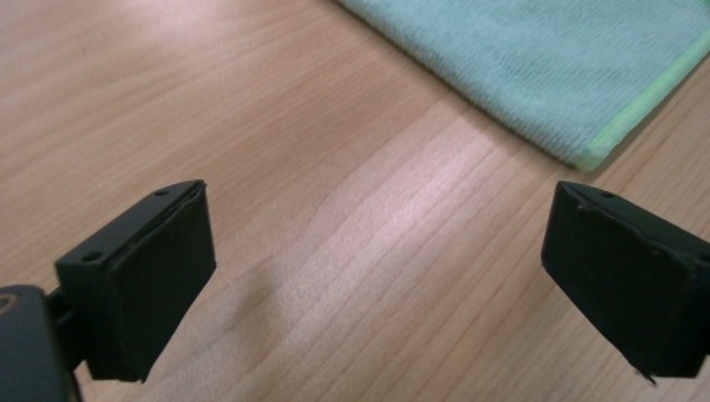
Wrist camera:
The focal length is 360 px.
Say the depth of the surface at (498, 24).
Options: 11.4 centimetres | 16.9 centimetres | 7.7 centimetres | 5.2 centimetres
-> 16.9 centimetres
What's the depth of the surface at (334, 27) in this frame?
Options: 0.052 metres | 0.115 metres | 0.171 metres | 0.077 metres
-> 0.171 metres
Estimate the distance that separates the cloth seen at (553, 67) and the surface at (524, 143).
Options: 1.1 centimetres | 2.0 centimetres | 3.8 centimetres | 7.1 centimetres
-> 3.8 centimetres
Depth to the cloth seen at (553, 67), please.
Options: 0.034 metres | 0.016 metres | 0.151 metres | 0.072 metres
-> 0.151 metres
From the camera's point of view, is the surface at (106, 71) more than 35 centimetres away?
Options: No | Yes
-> No
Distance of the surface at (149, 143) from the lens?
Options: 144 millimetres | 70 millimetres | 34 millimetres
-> 144 millimetres
